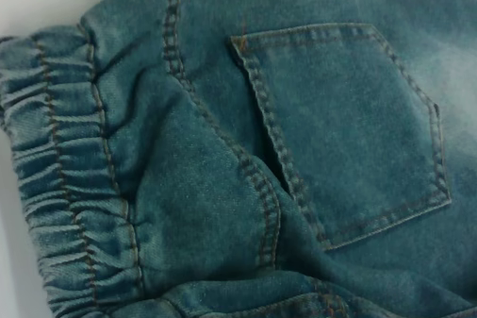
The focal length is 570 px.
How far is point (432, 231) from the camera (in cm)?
31.8
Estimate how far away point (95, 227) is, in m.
0.230
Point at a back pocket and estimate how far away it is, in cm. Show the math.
Position in the image: (354, 127)
Opposite edges: (316, 25), (392, 225)
Size in pixels = √((392 - 316)² + (225 - 25)²) = 214 px
True size ≈ 11.9 cm
Depth = focal length × true size / size in pixels = 570 × 11.9 / 214 = 31.7 cm
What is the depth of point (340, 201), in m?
0.297
